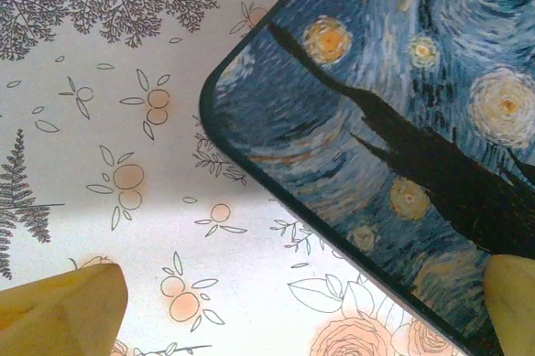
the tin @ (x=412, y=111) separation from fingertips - 5.3 centimeters
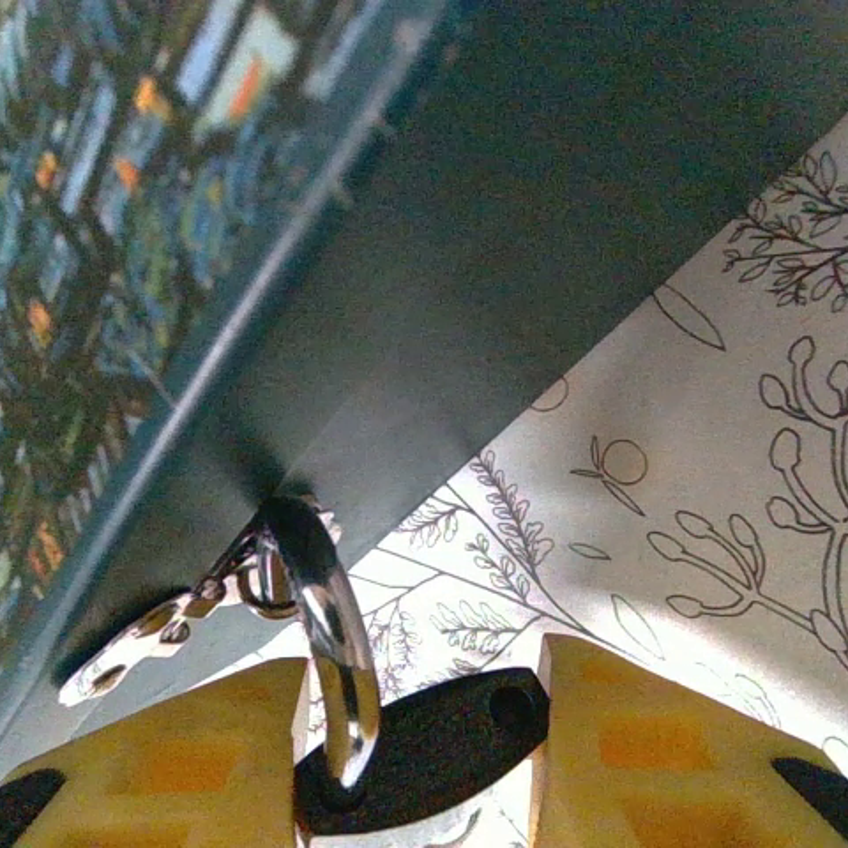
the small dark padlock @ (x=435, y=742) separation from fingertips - 1.6 centimeters
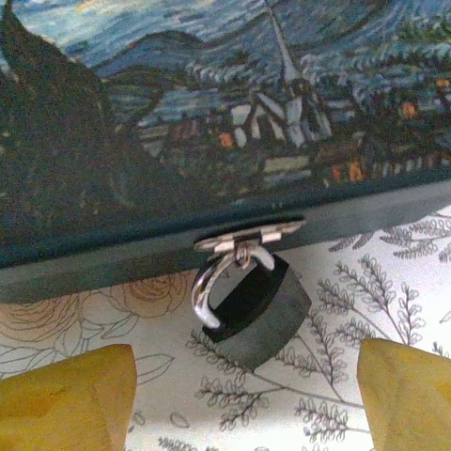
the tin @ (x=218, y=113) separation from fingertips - 6.1 centimeters
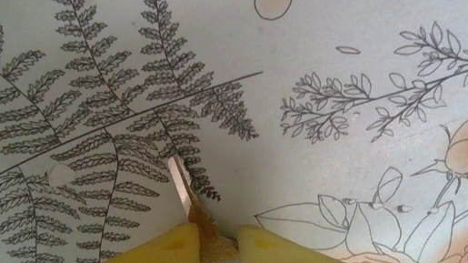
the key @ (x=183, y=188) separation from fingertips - 1.8 centimeters
